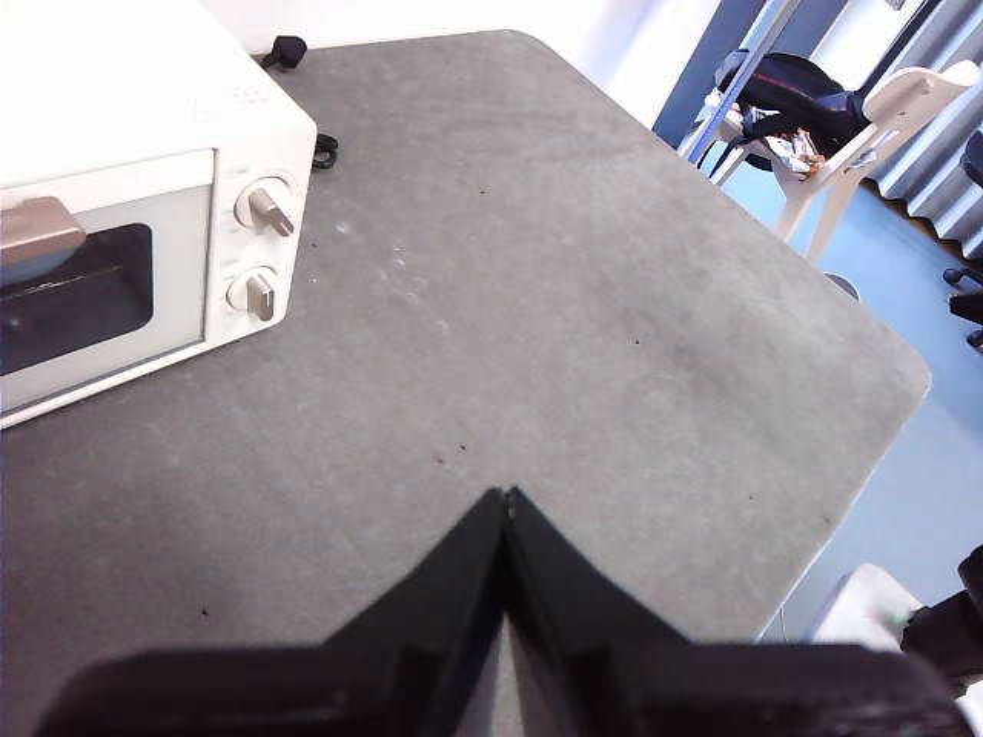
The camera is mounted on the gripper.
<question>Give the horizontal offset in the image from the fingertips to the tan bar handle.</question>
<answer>20.8 cm left</answer>
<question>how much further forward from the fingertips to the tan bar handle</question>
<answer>21.0 cm</answer>
